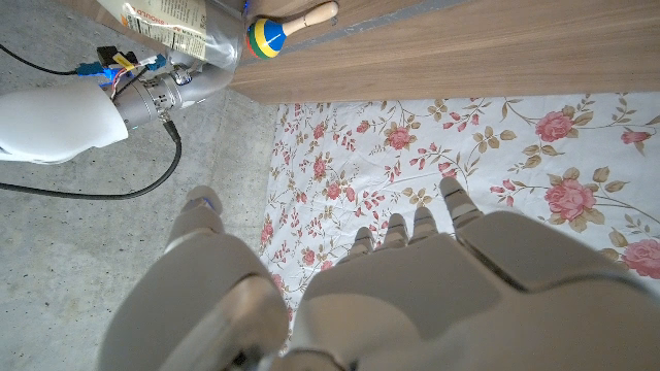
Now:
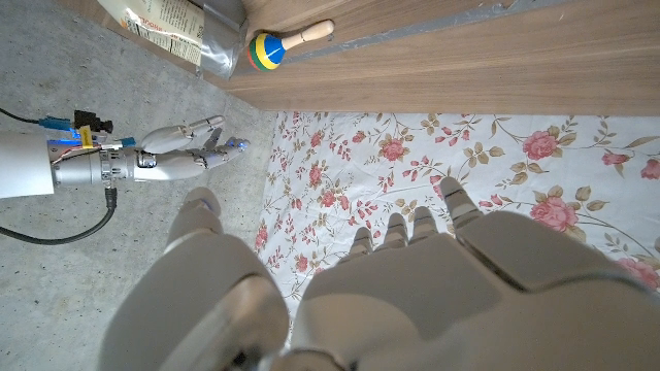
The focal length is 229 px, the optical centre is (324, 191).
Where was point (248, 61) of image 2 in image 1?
[247, 49]
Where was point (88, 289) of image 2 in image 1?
[97, 289]
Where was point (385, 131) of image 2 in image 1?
[390, 119]
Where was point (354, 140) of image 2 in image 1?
[358, 130]
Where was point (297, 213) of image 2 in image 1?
[302, 207]
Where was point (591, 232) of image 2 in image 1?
[610, 214]
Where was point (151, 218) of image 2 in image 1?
[155, 217]
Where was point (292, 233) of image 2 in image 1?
[298, 227]
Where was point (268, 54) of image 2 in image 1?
[268, 40]
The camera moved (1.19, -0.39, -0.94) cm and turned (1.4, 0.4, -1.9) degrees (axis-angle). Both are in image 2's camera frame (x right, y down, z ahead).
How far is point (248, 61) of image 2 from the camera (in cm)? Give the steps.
Match in image 1: (247, 49)
Lens distortion: small, but non-square pixels can throw off triangulation
Estimated depth ~ 56.4 cm
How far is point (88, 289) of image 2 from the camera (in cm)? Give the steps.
Match in image 1: (97, 289)
Lens distortion: small, but non-square pixels can throw off triangulation
Estimated depth ~ 70.6 cm
